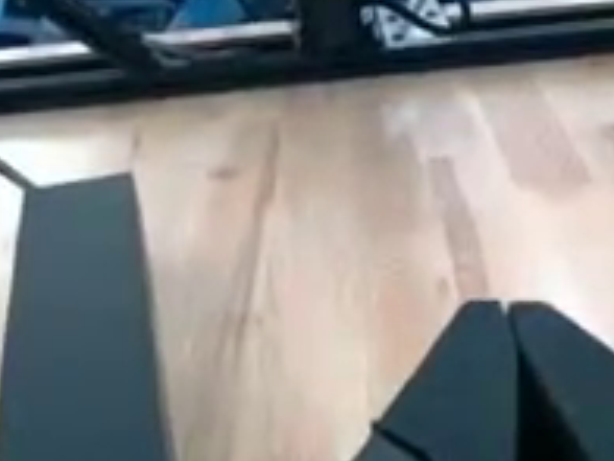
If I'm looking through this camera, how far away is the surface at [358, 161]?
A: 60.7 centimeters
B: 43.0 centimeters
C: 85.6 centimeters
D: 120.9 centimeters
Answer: A
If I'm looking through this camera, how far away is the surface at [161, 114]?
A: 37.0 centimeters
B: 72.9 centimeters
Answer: B
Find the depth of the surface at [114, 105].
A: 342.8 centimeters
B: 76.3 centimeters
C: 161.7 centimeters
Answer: B
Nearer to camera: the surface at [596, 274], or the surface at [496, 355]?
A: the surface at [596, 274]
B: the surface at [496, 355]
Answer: B
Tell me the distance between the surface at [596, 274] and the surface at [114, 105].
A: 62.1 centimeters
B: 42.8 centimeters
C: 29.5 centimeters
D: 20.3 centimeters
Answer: B
